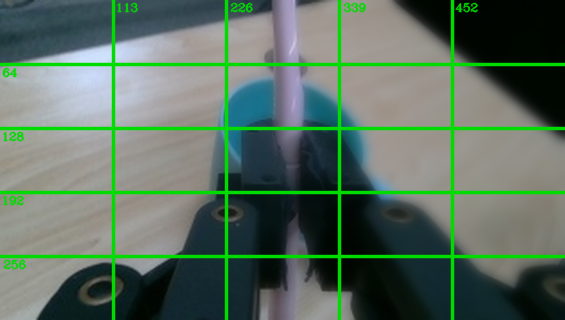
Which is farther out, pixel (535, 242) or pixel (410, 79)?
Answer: pixel (410, 79)
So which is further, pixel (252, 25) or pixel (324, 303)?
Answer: pixel (252, 25)
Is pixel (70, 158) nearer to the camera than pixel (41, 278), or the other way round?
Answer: pixel (41, 278)
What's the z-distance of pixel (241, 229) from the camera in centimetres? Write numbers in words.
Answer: seven centimetres
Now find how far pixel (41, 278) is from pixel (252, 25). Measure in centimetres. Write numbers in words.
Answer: thirty-four centimetres
